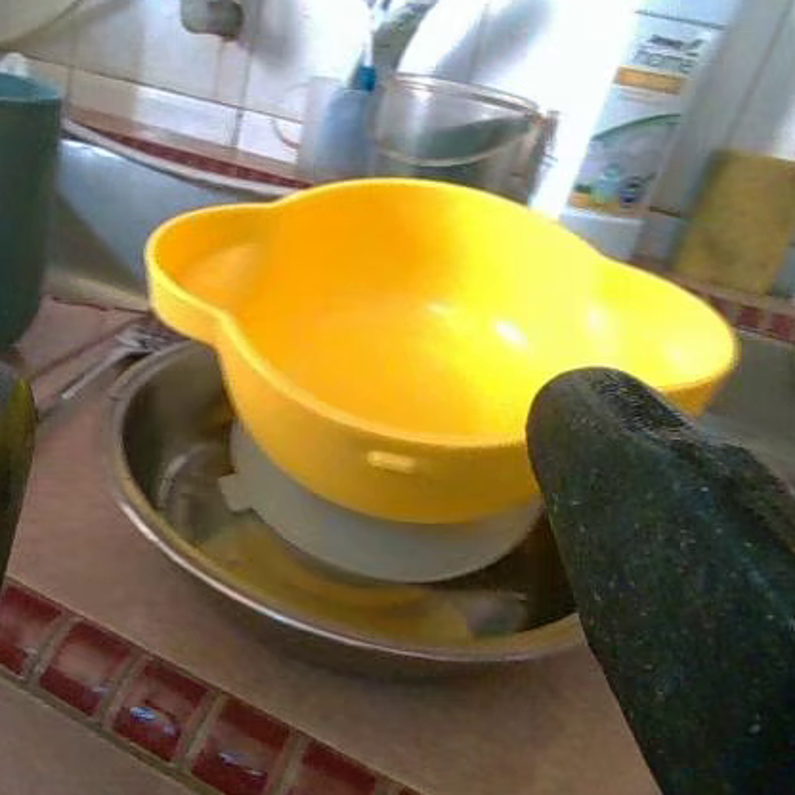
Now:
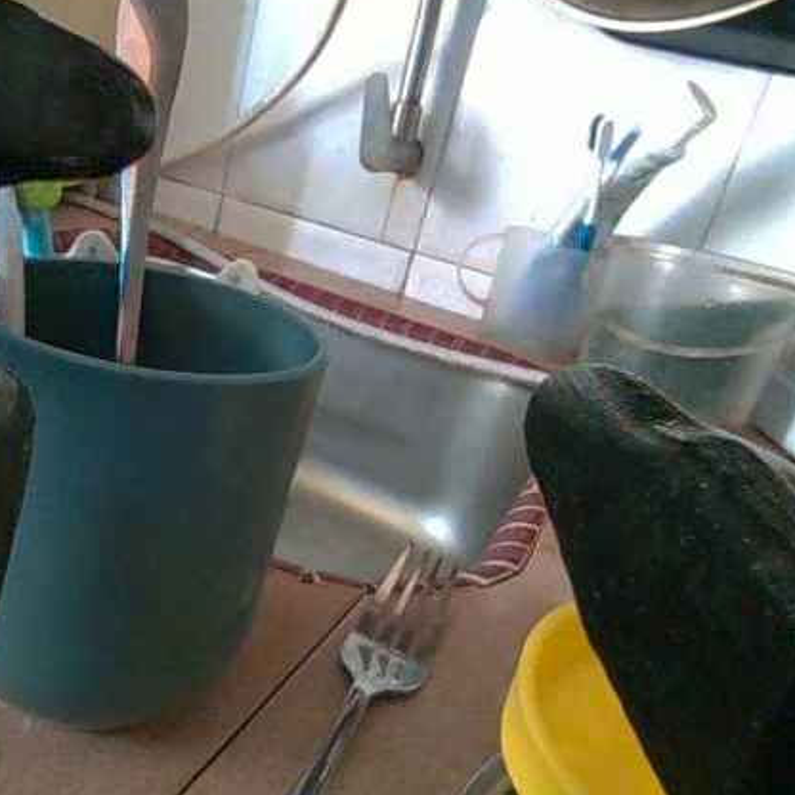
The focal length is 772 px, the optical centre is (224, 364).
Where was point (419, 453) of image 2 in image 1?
hidden
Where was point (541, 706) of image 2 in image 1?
[171, 262]
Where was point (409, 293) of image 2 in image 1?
[238, 145]
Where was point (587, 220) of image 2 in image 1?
[367, 64]
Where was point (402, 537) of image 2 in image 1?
hidden
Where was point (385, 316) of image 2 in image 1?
[213, 162]
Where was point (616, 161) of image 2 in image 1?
[384, 10]
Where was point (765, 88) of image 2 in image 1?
out of view
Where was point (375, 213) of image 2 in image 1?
[205, 75]
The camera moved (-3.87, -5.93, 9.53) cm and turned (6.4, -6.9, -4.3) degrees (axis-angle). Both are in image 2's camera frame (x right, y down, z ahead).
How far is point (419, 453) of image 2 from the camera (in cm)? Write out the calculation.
In image 1: hidden, so can't triangulate
Depth ≈ 55.7 cm
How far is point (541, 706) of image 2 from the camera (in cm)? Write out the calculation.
In image 1: (171, 262)
Lens distortion: small
Without the rotation = (171, 262) rotated by (-6.4, 6.9, 4.3) degrees = (269, 349)
Disparity in y = 349 - 706 = -357 px
Pixels from centre = 349 - 364 = -15 px
Depth = (focal length · move down - pixels from centre · move ahead) / disparity = (772 · (-5.93) - (-15) · 9.53) / (-357) = (-4577.96 - (-142.95)) / (-357) = -4435.01 / (-357) = 12.4 cm
